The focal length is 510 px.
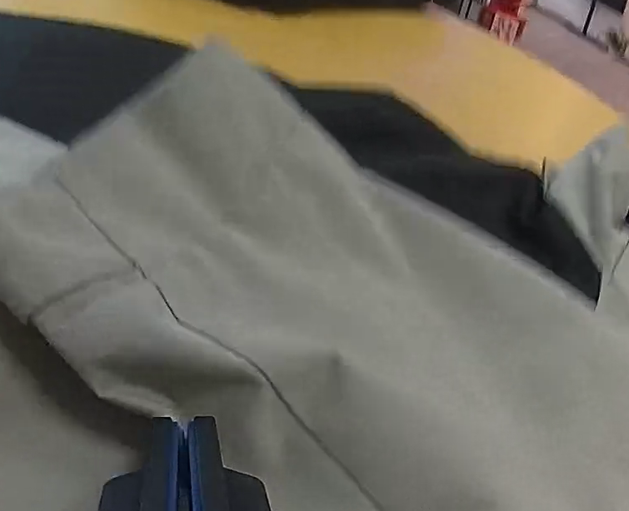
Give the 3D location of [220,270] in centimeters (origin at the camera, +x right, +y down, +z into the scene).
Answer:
(-3.0, 0.5, 16.0)

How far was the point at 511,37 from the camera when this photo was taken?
14.737 feet

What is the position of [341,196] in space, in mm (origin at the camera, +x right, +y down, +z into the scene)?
(11, -23, 201)

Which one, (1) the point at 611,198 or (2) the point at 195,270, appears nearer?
(2) the point at 195,270

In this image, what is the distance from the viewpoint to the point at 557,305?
0.696ft

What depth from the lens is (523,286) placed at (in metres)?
0.21

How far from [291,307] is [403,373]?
4.1 centimetres

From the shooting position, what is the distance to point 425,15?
0.71 meters

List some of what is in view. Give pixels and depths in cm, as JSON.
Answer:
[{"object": "folded sleeve", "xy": [204, 251], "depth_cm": 16.3}]

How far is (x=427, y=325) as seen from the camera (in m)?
0.18

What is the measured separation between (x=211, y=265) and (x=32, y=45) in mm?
278

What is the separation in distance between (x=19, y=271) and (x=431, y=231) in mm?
158

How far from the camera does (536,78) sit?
24.80 inches

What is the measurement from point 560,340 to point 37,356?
0.657ft

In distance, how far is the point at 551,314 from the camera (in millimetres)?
208

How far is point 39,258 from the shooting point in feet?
0.43

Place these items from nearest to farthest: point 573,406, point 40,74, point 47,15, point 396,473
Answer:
point 396,473, point 573,406, point 40,74, point 47,15

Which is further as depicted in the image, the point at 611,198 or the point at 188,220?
the point at 611,198
